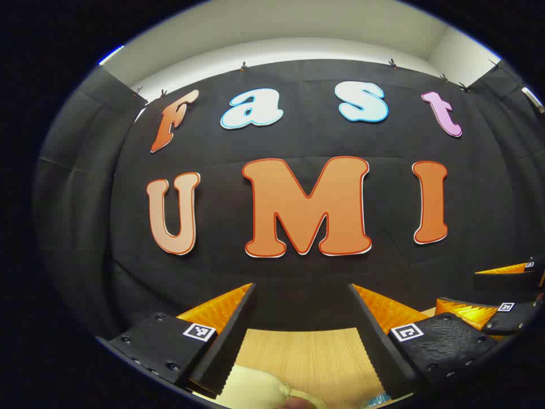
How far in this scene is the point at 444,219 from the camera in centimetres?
41.2

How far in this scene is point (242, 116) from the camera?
1.984ft

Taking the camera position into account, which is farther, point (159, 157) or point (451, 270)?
point (159, 157)

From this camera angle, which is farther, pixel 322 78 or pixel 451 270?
pixel 322 78

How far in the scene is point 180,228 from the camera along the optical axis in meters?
0.615

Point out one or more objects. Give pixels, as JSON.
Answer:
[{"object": "plain pale wall", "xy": [292, 49]}]

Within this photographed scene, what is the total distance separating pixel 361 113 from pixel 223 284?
2.805 feet

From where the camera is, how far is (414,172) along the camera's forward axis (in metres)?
0.456

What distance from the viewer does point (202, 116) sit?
0.636 meters

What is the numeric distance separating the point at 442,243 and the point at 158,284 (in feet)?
3.802

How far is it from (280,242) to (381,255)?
33.9 cm

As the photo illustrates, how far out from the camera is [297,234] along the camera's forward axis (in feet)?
1.744

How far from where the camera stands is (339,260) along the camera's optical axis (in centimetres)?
52.6

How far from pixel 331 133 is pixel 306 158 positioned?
0.438ft

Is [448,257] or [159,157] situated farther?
[159,157]

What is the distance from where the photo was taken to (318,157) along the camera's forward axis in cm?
54.3

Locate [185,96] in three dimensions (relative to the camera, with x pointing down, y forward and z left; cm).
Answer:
(-59.2, 66.9, 45.4)

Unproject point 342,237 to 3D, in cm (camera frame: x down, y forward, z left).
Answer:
(11.5, 51.1, -20.8)
